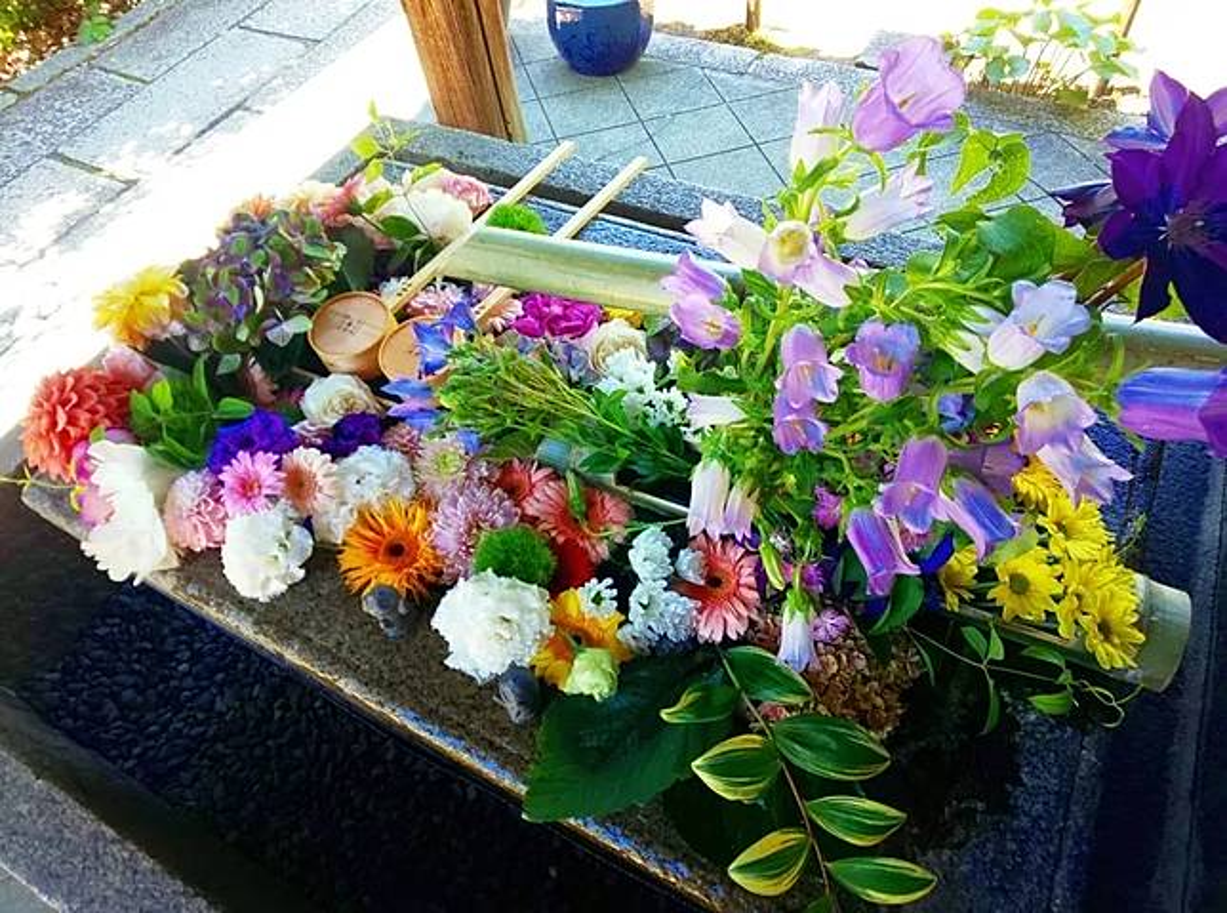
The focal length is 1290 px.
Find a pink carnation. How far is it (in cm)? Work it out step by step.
Location: (195, 511)
Edges: (195, 471), (195, 549)
Span in the image = 549 - 471 = 78 px
Physical span ~ 5.9 cm
Distance from the camera = focal length * physical span / span in the image = 1290 * 5.9 / 78 = 97.6 cm
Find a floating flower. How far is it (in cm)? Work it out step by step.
Location: (492, 624)
Edges: (442, 637), (549, 608)
Span in the image = sqrt((549 - 442)**2 + (637 - 608)**2) = 111 px
Physical span ~ 7.4 cm
Distance from the camera = focal length * physical span / span in the image = 1290 * 7.4 / 111 = 86.0 cm
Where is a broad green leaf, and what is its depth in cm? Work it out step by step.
Location: (616, 744)
Edges: (524, 809), (709, 671)
Span in the image = sqrt((709 - 524)**2 + (809 - 671)**2) = 231 px
Physical span ~ 14.7 cm
Distance from the camera = focal length * physical span / span in the image = 1290 * 14.7 / 231 = 82.1 cm
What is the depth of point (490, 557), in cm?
88.6
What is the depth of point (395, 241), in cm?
112.9
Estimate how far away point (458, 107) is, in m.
1.425
